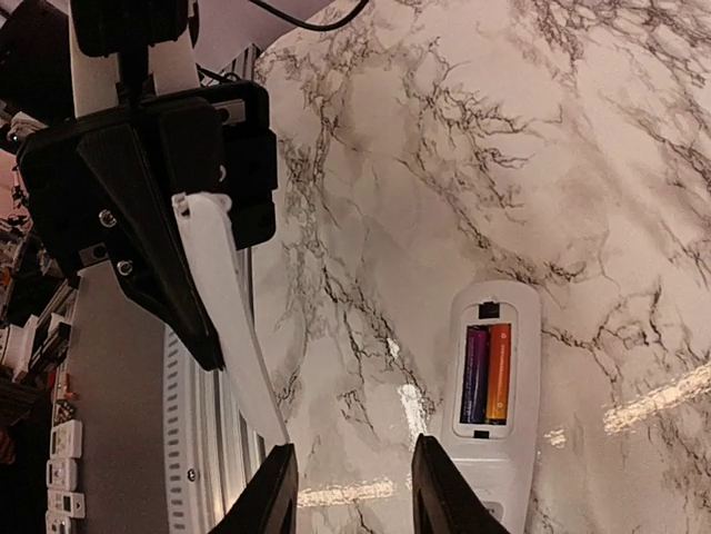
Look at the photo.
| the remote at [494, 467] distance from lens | 13.7 cm. |
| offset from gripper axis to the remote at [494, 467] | Right: 6.0 cm / down: 4.9 cm. |
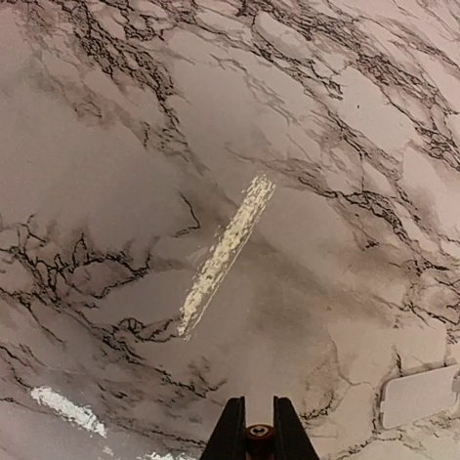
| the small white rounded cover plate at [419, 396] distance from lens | 15.2 cm. |
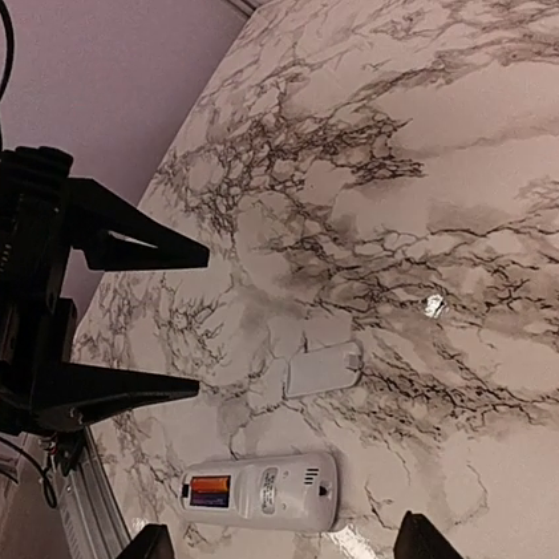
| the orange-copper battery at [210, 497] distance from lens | 29.0 cm. |
